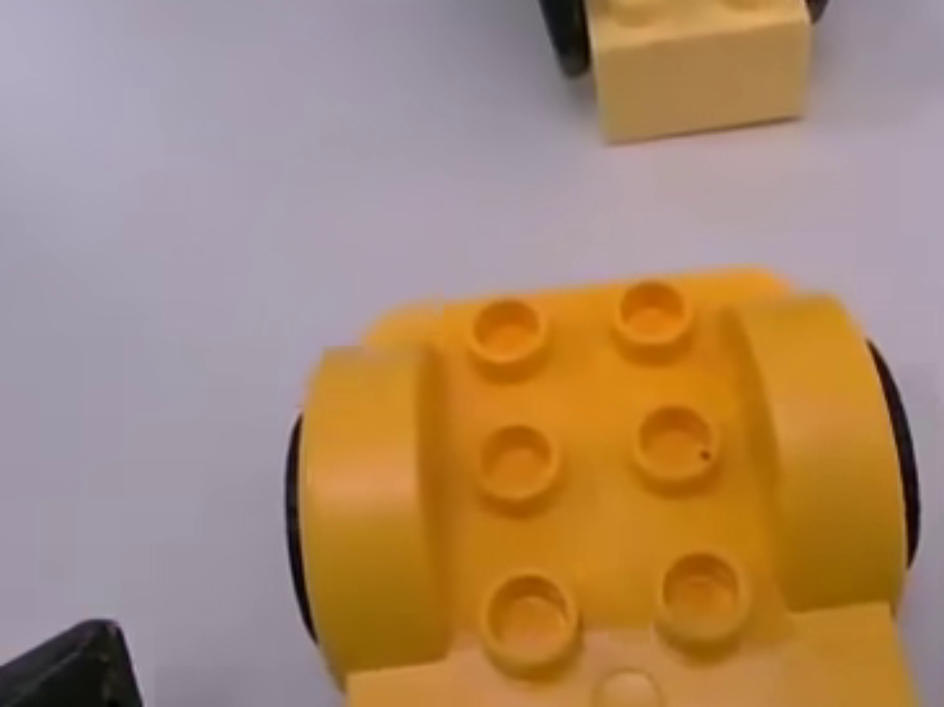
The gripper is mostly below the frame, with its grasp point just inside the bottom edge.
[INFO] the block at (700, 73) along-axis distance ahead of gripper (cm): 8
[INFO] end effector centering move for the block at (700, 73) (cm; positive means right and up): [+1, +4]
